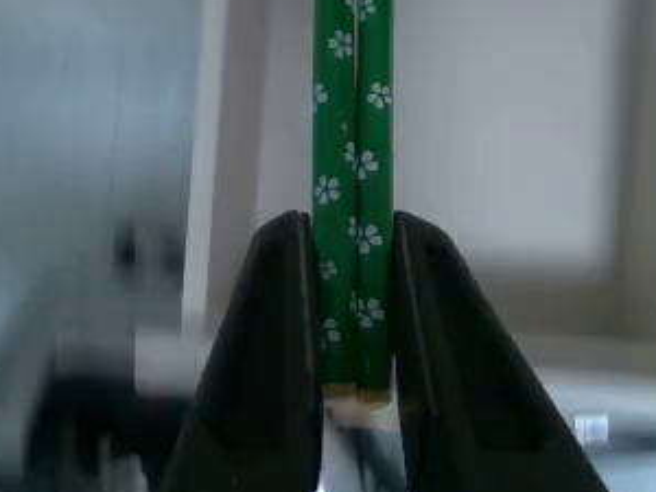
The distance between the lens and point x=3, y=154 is 1103 mm.
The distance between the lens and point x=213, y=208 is 525 mm.
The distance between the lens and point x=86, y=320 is 822 mm.
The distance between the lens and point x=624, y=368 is 473 mm.
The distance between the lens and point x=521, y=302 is 629 mm.
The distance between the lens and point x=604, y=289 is 627 mm.
